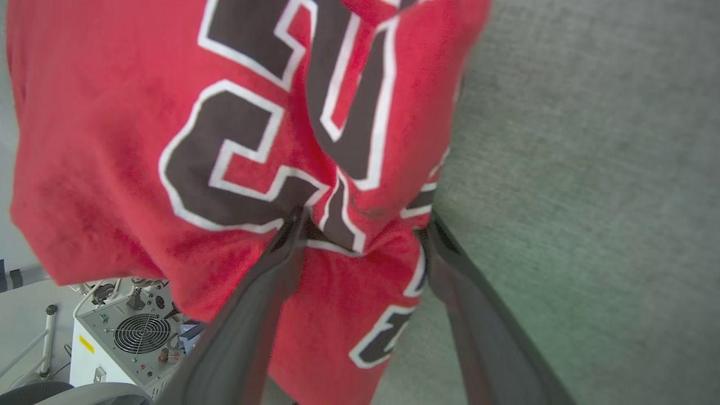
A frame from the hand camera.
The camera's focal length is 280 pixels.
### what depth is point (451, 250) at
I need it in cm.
8.4 centimeters.

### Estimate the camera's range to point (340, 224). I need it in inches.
3.4 inches.

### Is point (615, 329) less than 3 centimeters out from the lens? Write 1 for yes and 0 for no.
0

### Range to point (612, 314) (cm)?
8.0 centimeters.

